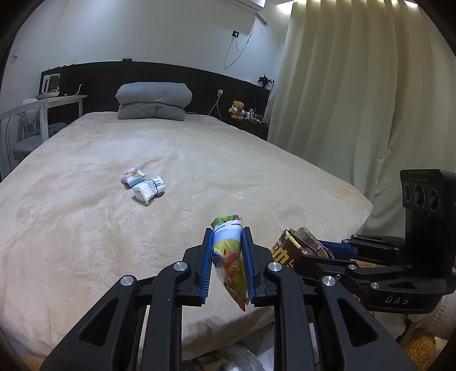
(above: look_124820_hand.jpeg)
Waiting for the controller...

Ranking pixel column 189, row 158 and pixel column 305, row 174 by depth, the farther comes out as pixel column 305, row 174.
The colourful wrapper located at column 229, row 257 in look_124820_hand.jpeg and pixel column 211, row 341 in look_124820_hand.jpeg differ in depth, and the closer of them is the colourful wrapper located at column 229, row 257 in look_124820_hand.jpeg.
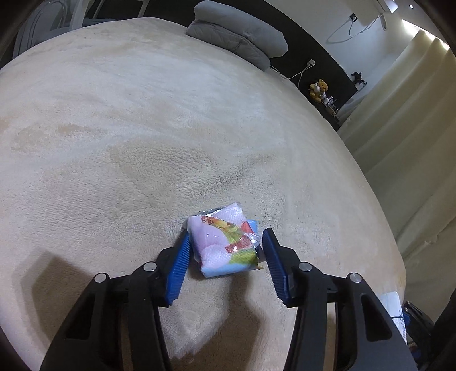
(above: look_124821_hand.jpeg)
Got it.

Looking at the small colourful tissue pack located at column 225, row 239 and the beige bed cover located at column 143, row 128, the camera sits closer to the small colourful tissue pack.
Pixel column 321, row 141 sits 49.9 centimetres from the camera.
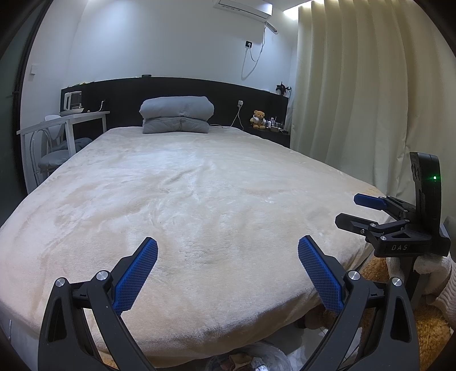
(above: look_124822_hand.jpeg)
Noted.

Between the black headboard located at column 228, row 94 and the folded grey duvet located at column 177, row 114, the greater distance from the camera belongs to the black headboard.
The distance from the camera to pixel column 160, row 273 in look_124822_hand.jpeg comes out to 22.4 centimetres.
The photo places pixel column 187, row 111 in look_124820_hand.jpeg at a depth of 186.7 centimetres.
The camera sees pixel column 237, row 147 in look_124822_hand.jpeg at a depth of 102.7 centimetres.
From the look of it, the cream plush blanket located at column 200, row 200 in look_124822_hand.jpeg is 41.8 centimetres from the camera.
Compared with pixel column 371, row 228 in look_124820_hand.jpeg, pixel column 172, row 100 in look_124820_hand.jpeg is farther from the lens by 31.9 centimetres.
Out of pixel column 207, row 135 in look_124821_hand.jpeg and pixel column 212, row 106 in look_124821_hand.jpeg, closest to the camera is pixel column 207, row 135 in look_124821_hand.jpeg.
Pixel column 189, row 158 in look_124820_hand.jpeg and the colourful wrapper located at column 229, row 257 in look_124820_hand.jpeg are 50.9 centimetres apart.
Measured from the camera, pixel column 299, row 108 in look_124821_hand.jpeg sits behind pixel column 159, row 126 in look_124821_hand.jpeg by 50.0 centimetres.
